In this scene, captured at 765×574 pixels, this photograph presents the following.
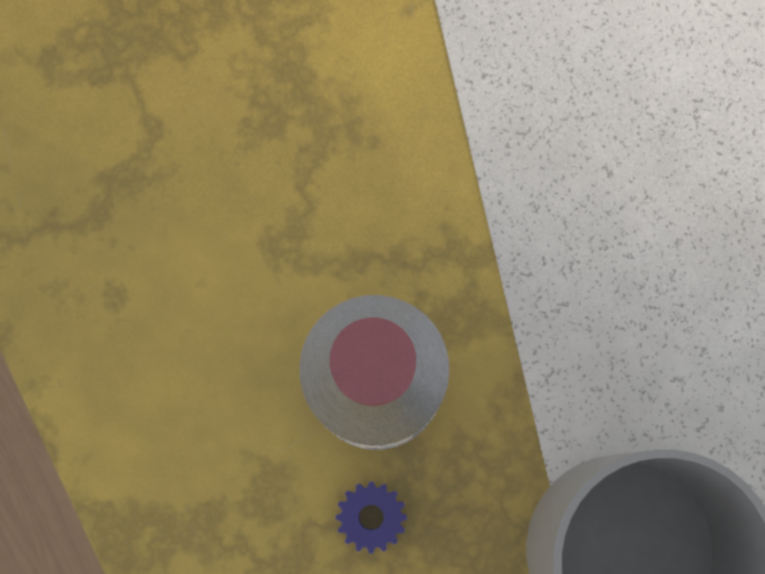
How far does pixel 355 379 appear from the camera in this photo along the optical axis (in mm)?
532

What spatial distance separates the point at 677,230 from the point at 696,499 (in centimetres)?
11.6

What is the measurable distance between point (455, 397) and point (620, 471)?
0.252 feet

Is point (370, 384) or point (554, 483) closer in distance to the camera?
point (370, 384)

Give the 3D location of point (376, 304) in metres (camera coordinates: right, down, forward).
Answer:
(-0.002, 0.006, 0.570)

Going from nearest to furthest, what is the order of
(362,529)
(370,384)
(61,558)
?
(370,384) < (362,529) < (61,558)

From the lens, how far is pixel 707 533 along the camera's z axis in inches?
25.83

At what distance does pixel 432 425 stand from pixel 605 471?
0.128m

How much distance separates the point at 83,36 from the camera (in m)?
0.690

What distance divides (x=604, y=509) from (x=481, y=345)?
8.7 centimetres

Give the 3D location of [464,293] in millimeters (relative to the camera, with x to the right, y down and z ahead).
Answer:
(36, 3, 675)

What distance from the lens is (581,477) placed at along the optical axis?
1.919ft

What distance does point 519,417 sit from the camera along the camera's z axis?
2.191 feet

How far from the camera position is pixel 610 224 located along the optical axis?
677 mm

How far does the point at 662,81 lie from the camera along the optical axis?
0.685 metres

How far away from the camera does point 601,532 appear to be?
25.84 inches

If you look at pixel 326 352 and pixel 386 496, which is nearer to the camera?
pixel 326 352

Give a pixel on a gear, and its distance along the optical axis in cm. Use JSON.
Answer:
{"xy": [358, 529], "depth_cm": 64.4}
